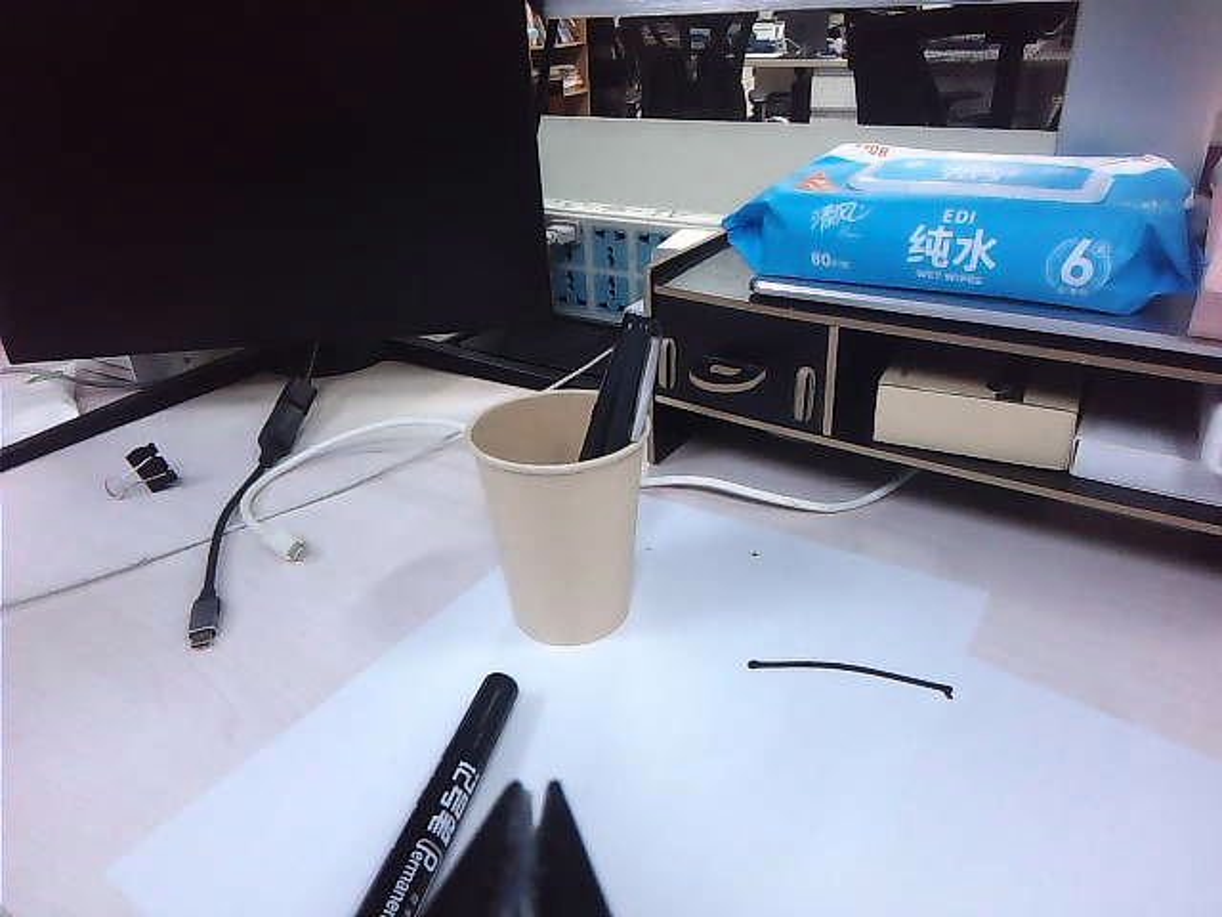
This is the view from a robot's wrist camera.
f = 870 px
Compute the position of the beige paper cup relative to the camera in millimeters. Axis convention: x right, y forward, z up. (-23, 337, -22)
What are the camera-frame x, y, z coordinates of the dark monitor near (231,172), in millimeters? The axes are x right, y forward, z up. (-239, 535, 173)
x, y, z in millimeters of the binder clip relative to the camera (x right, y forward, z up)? (-274, 506, -8)
